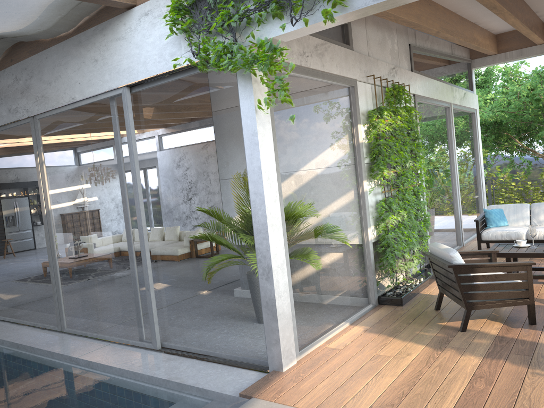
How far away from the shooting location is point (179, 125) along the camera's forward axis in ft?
14.7

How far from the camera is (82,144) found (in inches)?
209

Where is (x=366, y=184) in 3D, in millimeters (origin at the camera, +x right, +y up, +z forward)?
(1102, 227, 5503)

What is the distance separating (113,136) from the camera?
4.95m

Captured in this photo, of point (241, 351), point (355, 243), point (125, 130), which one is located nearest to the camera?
point (241, 351)

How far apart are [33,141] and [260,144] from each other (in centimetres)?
353

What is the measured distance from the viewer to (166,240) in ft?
15.7

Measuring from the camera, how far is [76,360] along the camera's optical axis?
497cm

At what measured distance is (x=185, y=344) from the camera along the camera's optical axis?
15.7 ft

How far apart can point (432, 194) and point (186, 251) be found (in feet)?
15.1

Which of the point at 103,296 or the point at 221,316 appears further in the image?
the point at 103,296

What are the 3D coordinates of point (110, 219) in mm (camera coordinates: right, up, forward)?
(-1757, -165, 5135)

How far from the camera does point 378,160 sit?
5480 millimetres

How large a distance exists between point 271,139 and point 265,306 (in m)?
1.41

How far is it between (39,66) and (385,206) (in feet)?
14.6

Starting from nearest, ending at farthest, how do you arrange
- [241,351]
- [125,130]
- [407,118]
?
[241,351] < [125,130] < [407,118]

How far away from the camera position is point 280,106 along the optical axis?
4234 mm

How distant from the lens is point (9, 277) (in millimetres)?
6660

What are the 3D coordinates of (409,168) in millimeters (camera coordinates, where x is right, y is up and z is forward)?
(1843, 474, 6322)

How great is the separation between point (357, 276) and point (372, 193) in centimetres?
105

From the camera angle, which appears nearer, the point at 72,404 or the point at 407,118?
the point at 72,404

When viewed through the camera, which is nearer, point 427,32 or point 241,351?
point 241,351

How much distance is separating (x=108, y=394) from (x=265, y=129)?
105 inches
